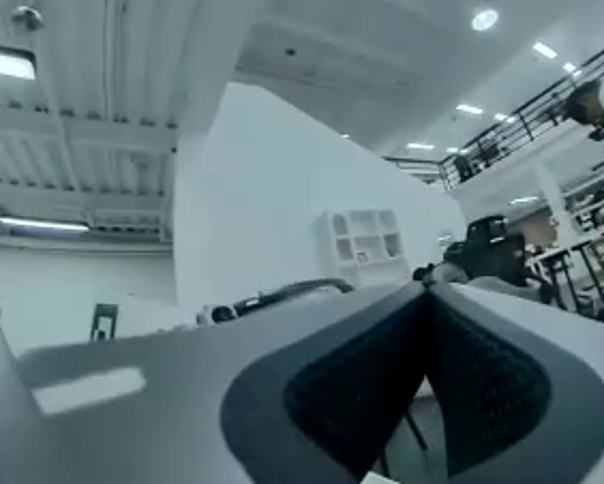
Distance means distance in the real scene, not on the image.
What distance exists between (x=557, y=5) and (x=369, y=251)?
20.024 feet

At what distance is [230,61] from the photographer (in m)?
1.876

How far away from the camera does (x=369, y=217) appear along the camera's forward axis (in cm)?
394.6

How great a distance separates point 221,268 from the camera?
2790 millimetres

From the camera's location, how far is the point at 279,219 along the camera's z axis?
11.201ft

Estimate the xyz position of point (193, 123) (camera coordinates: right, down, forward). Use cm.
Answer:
(-89.9, -87.5, 259.5)

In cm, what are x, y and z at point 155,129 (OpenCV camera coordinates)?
(-135.1, -89.6, 290.8)

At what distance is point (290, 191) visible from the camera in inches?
142.35

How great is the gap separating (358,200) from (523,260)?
247.8 cm

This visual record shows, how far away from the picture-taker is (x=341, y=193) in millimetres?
4035

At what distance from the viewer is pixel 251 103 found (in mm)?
3678

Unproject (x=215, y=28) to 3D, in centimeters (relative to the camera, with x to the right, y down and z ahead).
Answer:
(-62.0, -121.3, 178.5)

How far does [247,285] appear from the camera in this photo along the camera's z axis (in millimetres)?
2912

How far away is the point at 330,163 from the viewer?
4.121 metres
